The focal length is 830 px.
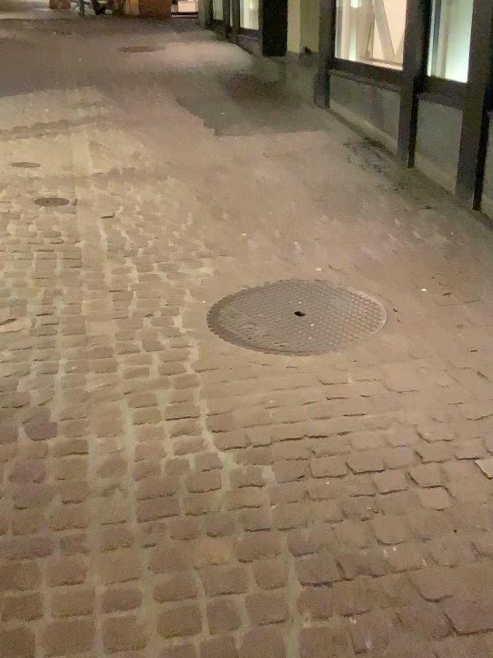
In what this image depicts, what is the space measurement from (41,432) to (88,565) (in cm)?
65

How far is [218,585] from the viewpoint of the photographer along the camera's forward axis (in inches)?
73.6

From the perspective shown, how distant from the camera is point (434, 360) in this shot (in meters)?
2.88

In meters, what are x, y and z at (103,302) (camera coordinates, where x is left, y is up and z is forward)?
(0.58, 0.11, 3.43)

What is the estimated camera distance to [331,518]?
6.84 ft

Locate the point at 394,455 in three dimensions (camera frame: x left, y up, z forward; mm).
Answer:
(-419, -358, 2344)

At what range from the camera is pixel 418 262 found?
3764mm

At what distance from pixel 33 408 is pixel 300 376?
88cm

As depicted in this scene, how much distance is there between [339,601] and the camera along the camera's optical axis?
5.93 ft

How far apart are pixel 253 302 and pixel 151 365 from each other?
0.66m

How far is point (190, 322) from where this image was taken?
3241 millimetres

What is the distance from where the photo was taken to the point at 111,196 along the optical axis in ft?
15.7

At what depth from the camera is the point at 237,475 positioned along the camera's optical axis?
89.5 inches

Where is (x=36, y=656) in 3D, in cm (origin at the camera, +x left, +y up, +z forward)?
(43, -67, 168)

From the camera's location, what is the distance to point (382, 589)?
6.03 feet
